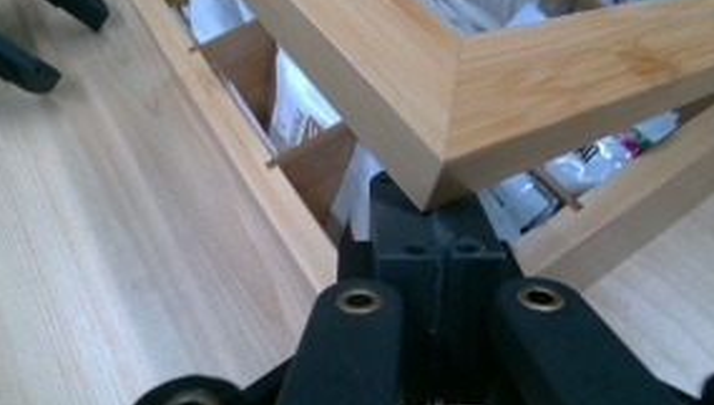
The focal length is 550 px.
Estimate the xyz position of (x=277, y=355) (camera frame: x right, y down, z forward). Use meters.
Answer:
(-0.032, 0.062, 0.228)

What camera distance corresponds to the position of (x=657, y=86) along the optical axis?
0.337 feet

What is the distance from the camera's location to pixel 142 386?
8.97 inches

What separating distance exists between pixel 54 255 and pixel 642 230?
10.15 inches

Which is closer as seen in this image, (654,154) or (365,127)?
(365,127)

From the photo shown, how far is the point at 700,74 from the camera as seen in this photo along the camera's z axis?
0.115m

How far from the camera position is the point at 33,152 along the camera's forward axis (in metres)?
0.296

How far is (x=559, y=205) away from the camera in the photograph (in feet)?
0.550

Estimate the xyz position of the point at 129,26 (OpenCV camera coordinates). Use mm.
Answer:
(-143, -111, 340)

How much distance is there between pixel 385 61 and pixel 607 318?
0.577 feet

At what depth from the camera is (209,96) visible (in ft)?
0.666

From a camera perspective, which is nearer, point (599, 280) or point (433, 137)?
point (433, 137)

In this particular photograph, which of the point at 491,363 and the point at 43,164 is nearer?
the point at 491,363

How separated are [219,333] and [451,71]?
17.9 centimetres

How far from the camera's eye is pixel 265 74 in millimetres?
241

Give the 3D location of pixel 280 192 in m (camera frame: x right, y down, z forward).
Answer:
(-0.025, -0.004, 0.178)

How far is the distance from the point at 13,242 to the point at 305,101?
6.62 inches

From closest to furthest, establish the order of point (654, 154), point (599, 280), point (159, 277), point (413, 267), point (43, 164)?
1. point (413, 267)
2. point (654, 154)
3. point (599, 280)
4. point (159, 277)
5. point (43, 164)

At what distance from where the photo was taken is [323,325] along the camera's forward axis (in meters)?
0.066

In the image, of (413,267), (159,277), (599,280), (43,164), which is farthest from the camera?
(43,164)

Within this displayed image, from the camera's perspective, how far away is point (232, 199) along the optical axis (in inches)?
10.53

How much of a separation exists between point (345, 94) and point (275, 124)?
0.143 m

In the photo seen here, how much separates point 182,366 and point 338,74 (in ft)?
0.576
